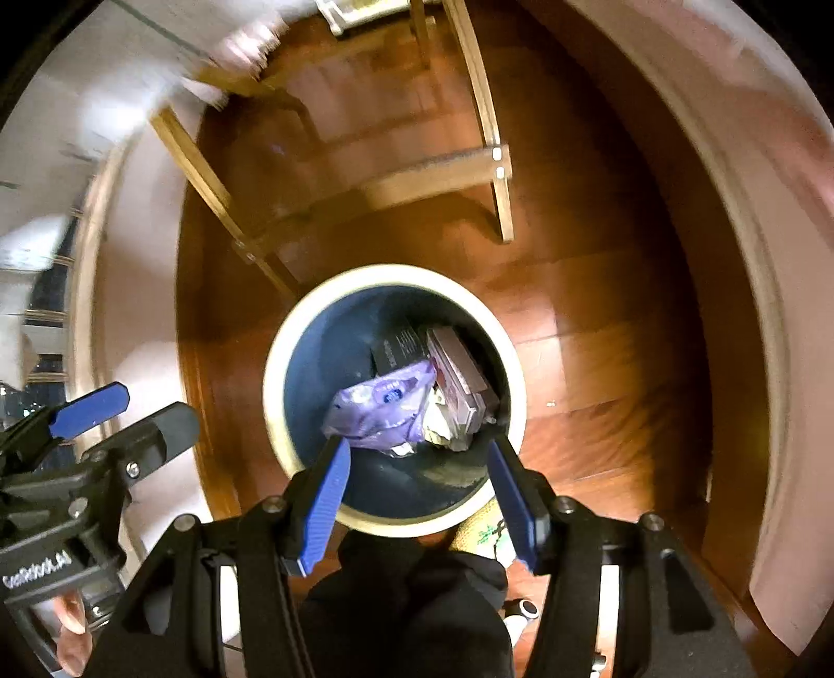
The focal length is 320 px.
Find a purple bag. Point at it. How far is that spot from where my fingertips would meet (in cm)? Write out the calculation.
Where the fingertips would meet: at (421, 447), depth: about 12.9 cm
Purple bag: at (380, 413), depth: about 37.1 cm
Ahead = object depth - fingertip depth = 37.1 - 12.9 = 24.2 cm
Right of the fingertips: about -4.6 cm
Down from the fingertips: about 2.7 cm
Distance = sqrt(ahead^2 + right^2 + down^2) = sqrt(24.2^2 + (-4.6)^2 + 2.7^2) = 24.8 cm
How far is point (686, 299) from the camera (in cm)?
41.2
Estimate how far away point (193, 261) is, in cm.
58.7
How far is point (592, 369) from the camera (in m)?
0.451
